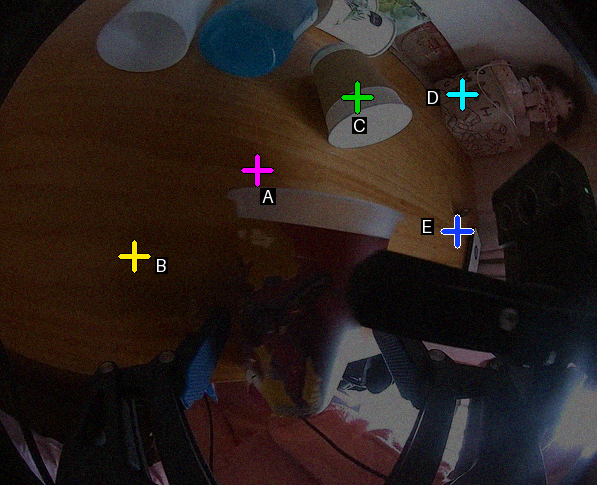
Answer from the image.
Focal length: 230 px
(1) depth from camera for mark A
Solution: about 147 mm
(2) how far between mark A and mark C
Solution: about 87 mm
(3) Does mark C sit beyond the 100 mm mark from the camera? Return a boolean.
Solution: true
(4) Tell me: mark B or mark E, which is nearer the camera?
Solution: mark B
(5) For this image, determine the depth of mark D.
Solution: about 305 mm
